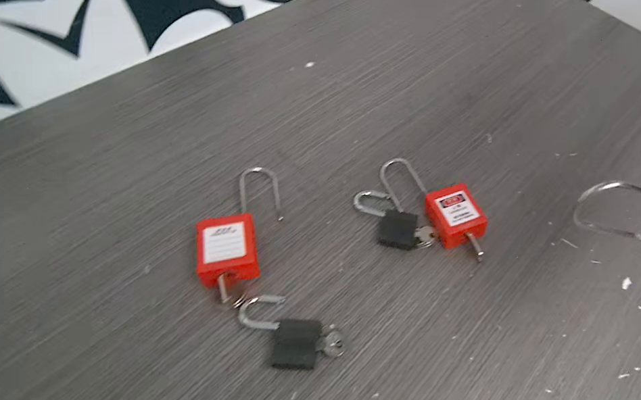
**Is pixel 53,11 set back farther from the camera than pixel 289,267? Write 1 for yes and 0 for no.**
1

**I'm wondering how far pixel 512,23 is from pixel 21,190. Answer in a sentence.**
In the real scene, pixel 21,190 and pixel 512,23 are separated by 54.3 centimetres, point to point.

**Estimate how far from the lens pixel 512,23 is. Answer in a sentence.**
In this image, the depth of pixel 512,23 is roughly 57.6 centimetres.

